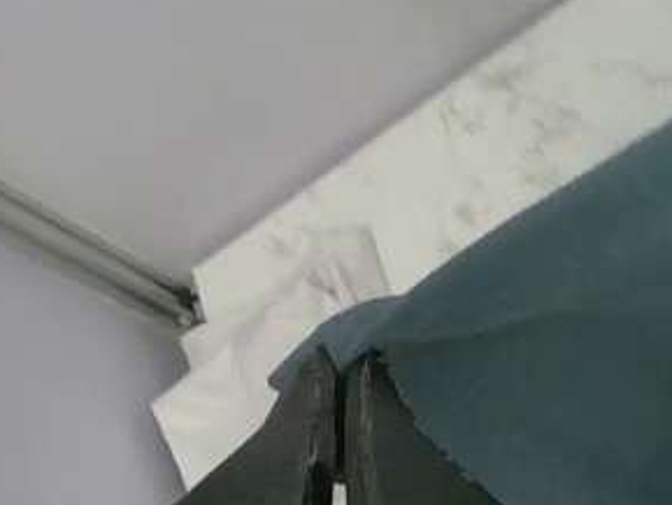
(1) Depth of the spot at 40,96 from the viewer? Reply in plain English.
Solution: The range from the camera to the spot at 40,96 is 641 millimetres.
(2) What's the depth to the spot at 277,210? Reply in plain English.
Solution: The depth of the spot at 277,210 is 797 millimetres.
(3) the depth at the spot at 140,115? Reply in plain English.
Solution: Along the camera's viewing axis, the spot at 140,115 is 681 millimetres out.
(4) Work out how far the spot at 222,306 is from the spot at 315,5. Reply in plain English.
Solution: Taking depth into account, the spot at 222,306 and the spot at 315,5 are 271 millimetres apart.
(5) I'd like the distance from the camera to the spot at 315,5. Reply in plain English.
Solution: The distance from the camera to the spot at 315,5 is 655 millimetres.
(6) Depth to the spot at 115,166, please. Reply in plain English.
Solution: The spot at 115,166 lies at roughly 712 millimetres from the camera.
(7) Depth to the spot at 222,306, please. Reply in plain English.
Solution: The estimated depth of the spot at 222,306 from the camera is 785 millimetres.
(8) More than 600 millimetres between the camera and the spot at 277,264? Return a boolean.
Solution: true
